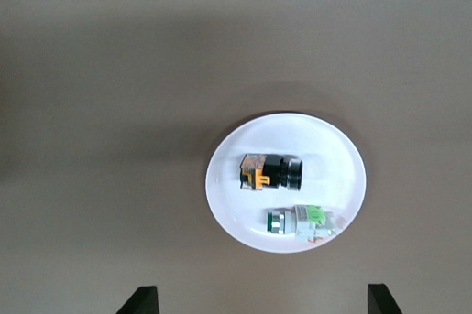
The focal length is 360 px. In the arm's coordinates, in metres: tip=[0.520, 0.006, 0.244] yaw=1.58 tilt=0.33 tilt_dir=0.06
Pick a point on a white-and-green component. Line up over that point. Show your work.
White-and-green component: at (309, 222)
Spot straight below the gripper: (268, 121)
Gap right in the picture: about 0.044 m
Gap up in the picture: about -0.116 m
Picture right, in the arm's axes = (cos(yaw), sin(yaw)) = (cos(1.58), sin(1.58)) = (-0.009, 1.000)
Picture up, in the arm's axes = (-sin(yaw), cos(yaw)) = (-1.000, -0.009)
Move = gap right * picture right + gap up * picture up = 0.044 * (-0.009, 1.000) + (-0.116) * (-1.000, -0.009) = (0.116, 0.045) m
Target = tip + move = (0.520, 0.006) + (0.116, 0.045) = (0.636, 0.051) m
Distance to move = sqrt(0.116^2 + 0.045^2) = 0.124 m
Already lined up (within 0.02 m)? 0.124 >= 0.02, so no
